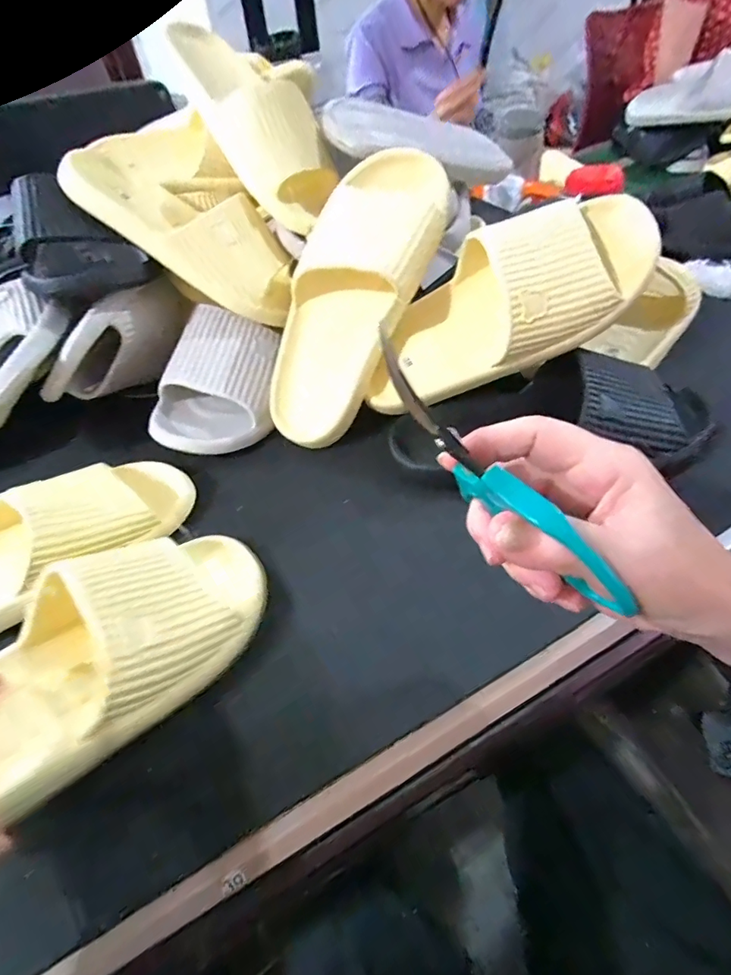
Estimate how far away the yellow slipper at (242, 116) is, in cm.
45.3
